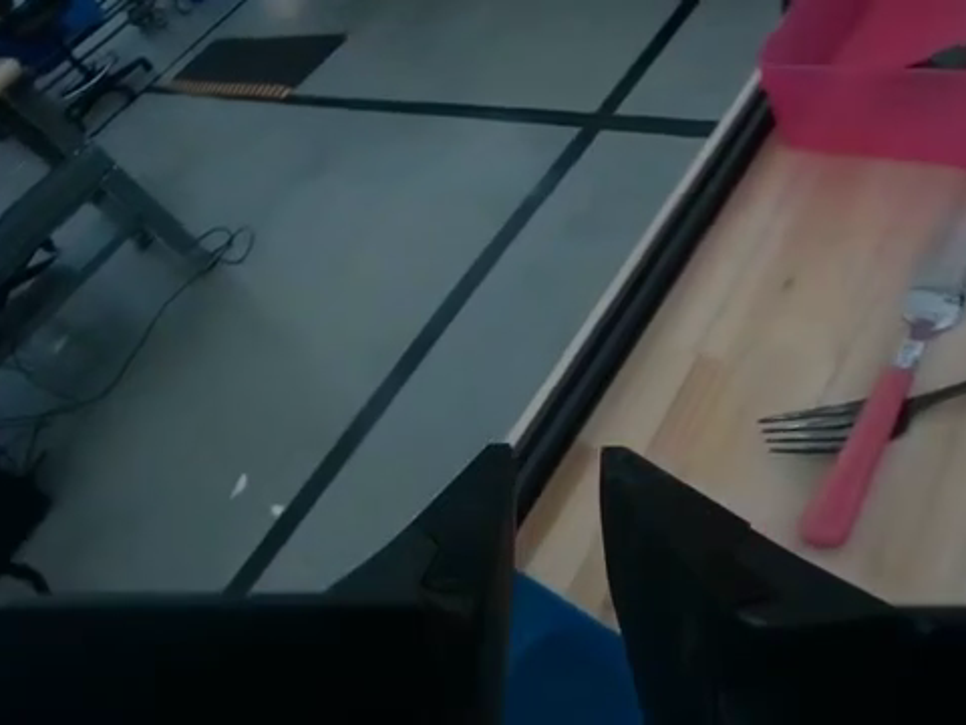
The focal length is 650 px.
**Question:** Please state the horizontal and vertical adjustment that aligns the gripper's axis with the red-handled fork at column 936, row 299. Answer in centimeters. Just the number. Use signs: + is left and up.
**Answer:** (-20.7, -2.5)

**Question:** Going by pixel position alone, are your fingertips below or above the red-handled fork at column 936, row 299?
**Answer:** below

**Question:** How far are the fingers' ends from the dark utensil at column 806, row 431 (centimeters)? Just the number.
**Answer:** 24.8

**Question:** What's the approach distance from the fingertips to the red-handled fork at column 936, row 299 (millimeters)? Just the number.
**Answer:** 230

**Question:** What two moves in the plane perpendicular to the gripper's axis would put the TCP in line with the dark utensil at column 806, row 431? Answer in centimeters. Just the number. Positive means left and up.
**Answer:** (-13.2, -8.3)

